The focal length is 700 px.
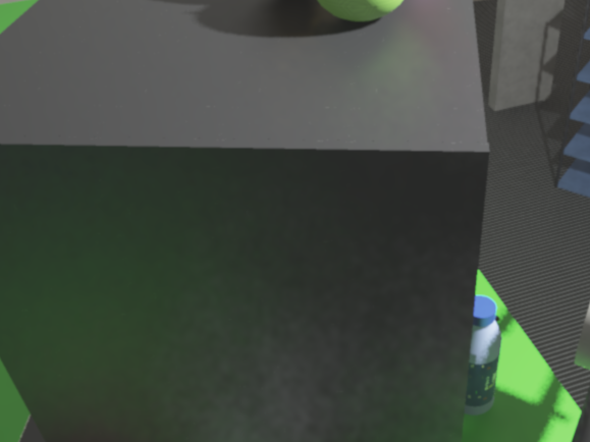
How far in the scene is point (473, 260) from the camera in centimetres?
37.3

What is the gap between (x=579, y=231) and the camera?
2.30 meters

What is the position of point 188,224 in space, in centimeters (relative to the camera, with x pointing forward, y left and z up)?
(38.9, 5.9, -0.2)

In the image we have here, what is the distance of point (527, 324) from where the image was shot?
2.01 m

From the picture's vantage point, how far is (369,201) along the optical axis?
14.10 inches

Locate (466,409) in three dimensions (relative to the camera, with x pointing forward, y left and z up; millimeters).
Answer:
(745, -184, -203)

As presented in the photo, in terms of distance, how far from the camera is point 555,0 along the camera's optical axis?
2.68 meters

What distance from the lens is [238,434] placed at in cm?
51.4

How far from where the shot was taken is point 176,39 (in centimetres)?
45.8

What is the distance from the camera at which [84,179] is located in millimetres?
379

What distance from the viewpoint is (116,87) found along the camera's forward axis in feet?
1.35
